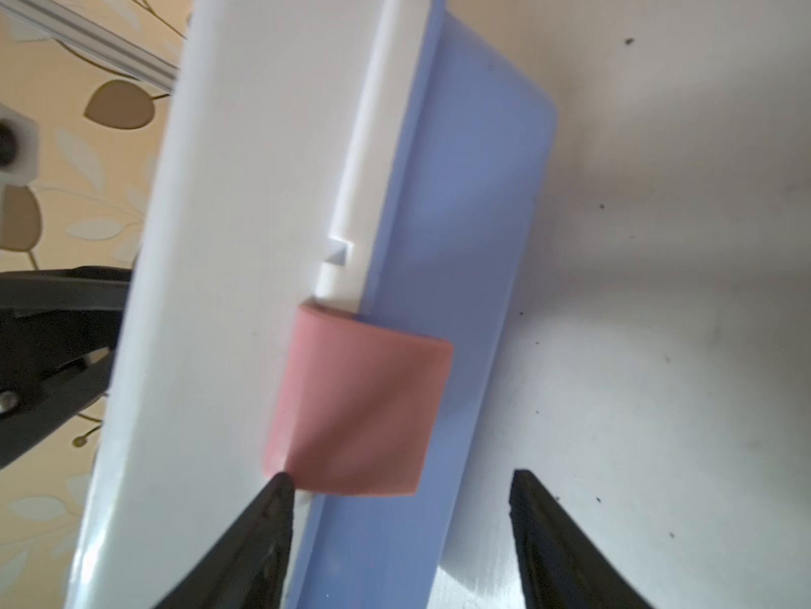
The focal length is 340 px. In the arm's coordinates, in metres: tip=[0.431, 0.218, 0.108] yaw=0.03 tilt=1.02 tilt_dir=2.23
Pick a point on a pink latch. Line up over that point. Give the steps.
Pink latch: at (356, 406)
Where the gripper would land: (426, 483)
Gap right in the picture ≈ -0.005 m
Gap up in the picture ≈ 0.021 m
Picture right, in the arm's axes = (cos(yaw), sin(yaw)) = (cos(0.03), sin(0.03)) = (1.000, 0.030)
Picture up, in the arm's axes = (-sin(yaw), cos(yaw)) = (-0.030, 1.000)
Move = gap right · picture right + gap up · picture up = -0.005 · (1.000, 0.030) + 0.021 · (-0.030, 1.000) = (-0.006, 0.021) m
New position = tip + move = (0.431, 0.218) + (-0.006, 0.021) = (0.425, 0.239) m
Distance to move = √((-0.006)² + 0.021²) = 0.022 m
Lined up before moving (within 0.02 m)? 0.022 ≥ 0.02, so no
